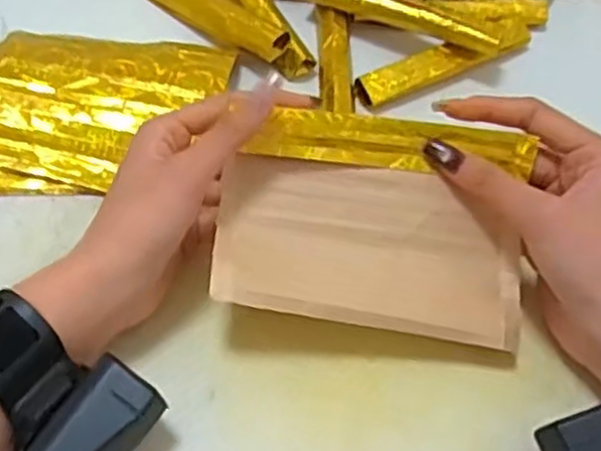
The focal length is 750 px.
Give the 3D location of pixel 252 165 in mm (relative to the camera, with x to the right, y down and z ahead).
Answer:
(-25, -30, 377)

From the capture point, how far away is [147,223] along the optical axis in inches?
13.16

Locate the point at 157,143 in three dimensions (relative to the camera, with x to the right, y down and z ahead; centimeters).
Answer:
(-6.9, -4.0, 35.4)

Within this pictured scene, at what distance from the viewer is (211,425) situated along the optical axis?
1.147 ft

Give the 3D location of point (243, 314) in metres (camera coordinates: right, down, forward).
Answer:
(-0.030, 0.046, 0.387)

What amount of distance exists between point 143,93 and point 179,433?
0.202 meters

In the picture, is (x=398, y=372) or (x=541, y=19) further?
(x=541, y=19)

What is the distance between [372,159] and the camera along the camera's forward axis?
1.261 ft

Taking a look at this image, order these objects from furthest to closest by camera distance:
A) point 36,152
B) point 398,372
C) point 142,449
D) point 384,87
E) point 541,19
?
point 541,19, point 384,87, point 36,152, point 398,372, point 142,449

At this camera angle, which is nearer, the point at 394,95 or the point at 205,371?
the point at 205,371

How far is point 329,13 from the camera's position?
513 millimetres

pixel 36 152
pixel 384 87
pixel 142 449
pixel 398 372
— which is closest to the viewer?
pixel 142 449

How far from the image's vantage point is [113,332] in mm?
341

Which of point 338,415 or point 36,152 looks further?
point 36,152

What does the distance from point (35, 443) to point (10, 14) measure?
325 mm

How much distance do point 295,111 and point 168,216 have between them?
3.24 inches

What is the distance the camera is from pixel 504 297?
384 mm

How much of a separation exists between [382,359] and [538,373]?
0.244 ft

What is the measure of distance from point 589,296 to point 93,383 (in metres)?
0.217

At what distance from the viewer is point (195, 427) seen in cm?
34.7

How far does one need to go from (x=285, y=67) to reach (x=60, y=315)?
0.241 m

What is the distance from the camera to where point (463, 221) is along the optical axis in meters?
0.390

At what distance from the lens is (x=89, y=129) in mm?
422
